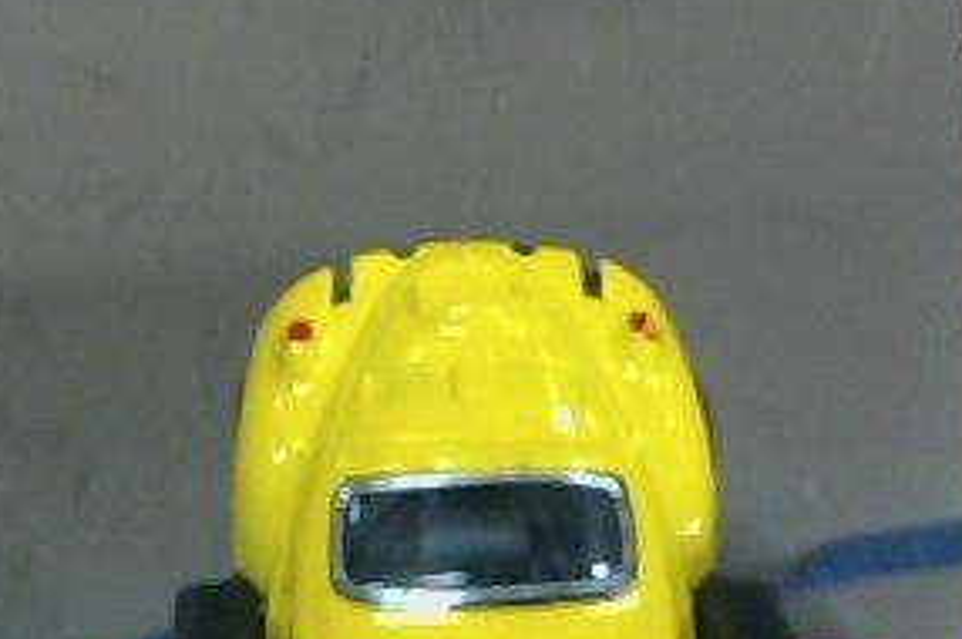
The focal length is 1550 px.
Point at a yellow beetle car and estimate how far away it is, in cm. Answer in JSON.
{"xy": [475, 492], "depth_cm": 14.1}
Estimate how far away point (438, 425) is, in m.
0.14
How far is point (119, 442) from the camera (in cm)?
29.8
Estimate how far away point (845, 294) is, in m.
0.31
